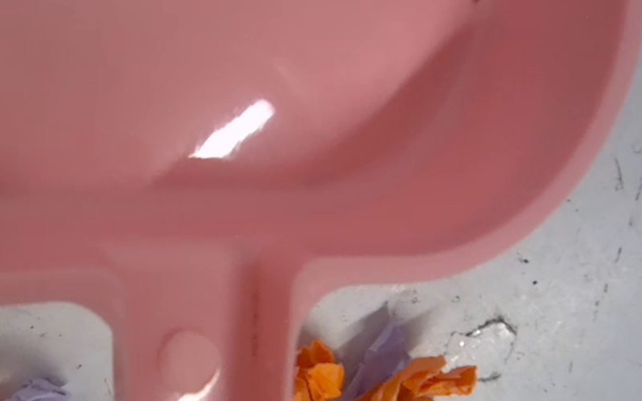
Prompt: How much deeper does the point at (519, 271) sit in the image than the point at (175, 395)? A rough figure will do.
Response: about 12 centimeters

